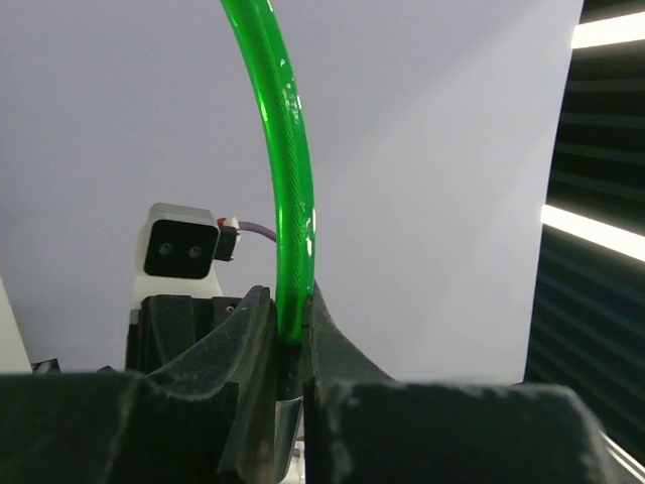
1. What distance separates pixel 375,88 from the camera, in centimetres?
66.9 cm
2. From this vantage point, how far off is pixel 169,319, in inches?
9.3 in
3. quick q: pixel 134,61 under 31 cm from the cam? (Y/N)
N
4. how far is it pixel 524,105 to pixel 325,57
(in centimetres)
36.8 cm
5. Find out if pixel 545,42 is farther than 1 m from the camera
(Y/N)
N
